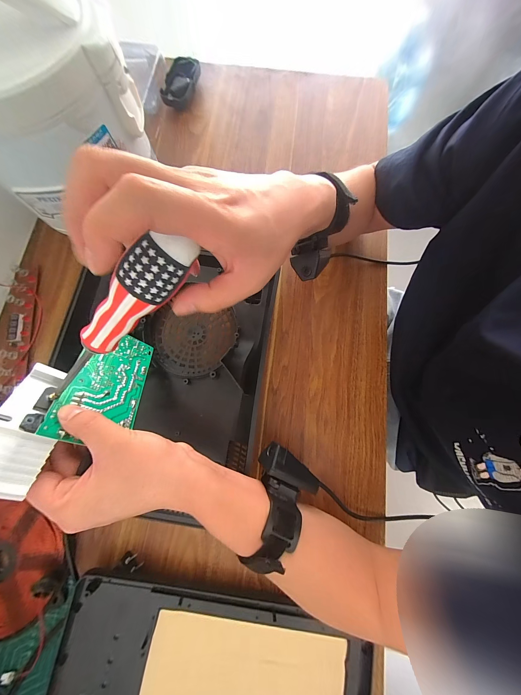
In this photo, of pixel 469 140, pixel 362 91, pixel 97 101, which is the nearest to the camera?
pixel 469 140

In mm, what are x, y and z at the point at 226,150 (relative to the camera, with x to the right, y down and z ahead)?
(-64, -375, 445)

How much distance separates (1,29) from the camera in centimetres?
21.7

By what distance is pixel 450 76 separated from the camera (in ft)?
3.095

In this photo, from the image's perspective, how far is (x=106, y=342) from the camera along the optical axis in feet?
0.564

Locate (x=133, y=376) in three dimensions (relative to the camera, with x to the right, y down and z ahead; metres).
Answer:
(-0.149, 0.033, 0.282)

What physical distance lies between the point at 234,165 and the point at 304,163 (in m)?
0.133

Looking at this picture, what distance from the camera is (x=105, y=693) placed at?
10.52 inches

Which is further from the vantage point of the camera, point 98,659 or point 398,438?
point 398,438

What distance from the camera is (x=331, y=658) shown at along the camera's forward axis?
28.7cm

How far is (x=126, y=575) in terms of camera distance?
0.285 meters

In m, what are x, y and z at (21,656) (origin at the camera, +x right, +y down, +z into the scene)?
(-0.278, 0.359, 0.285)

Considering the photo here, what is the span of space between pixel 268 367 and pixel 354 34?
1.189 meters

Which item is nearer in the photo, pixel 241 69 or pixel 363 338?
pixel 363 338

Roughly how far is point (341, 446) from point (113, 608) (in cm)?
33.1

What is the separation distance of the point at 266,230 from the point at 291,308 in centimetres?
22.7

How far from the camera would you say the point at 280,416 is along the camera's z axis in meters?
0.344

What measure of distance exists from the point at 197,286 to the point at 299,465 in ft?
0.721

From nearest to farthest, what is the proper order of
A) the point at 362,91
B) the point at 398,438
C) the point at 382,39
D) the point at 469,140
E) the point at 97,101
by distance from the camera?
the point at 469,140, the point at 97,101, the point at 398,438, the point at 362,91, the point at 382,39

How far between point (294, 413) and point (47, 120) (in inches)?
16.96

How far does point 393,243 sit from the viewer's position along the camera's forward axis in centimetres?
37.3

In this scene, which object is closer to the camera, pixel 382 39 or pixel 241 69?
pixel 241 69

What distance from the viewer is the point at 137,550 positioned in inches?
12.18
